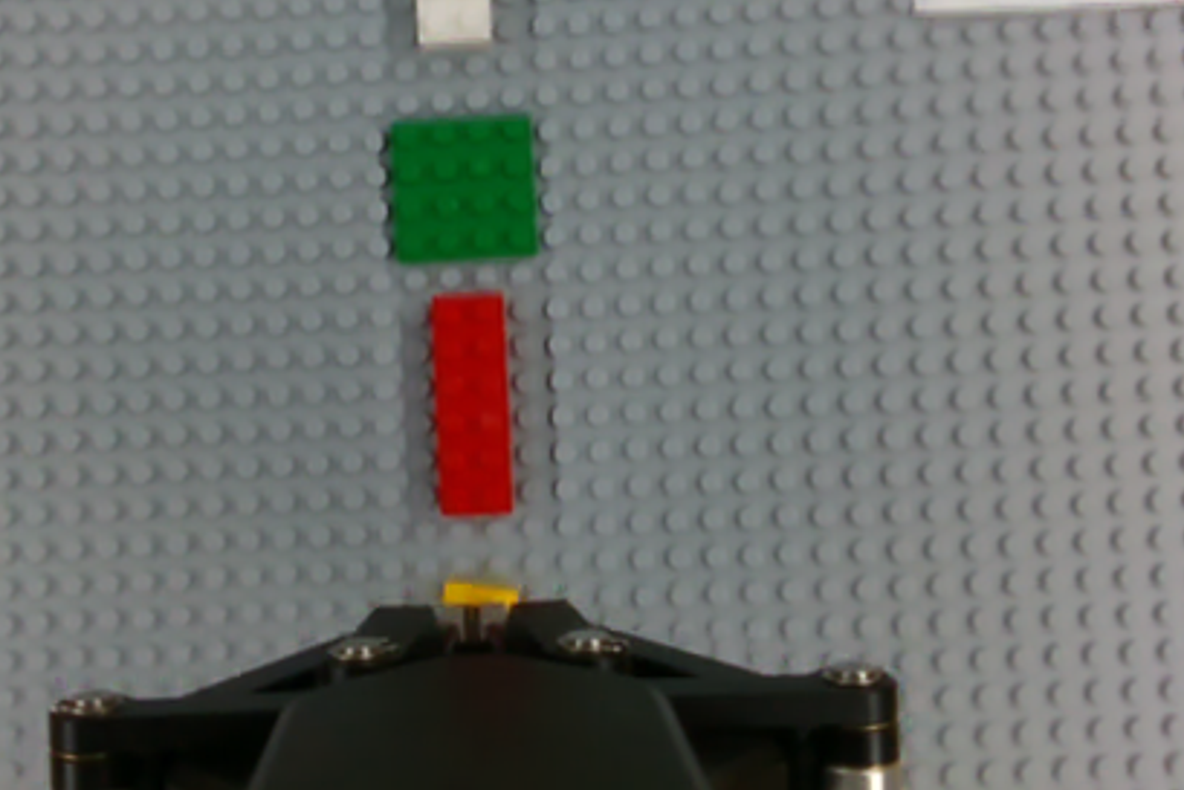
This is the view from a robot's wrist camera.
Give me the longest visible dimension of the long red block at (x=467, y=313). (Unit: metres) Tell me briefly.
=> That's around 0.048 m.
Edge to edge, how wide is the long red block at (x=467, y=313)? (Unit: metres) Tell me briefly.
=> About 0.016 m, judging by the image.
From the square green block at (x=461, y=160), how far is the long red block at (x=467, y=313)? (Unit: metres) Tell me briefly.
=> It comes to 0.035 m.
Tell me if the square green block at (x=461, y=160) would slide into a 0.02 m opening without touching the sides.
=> no
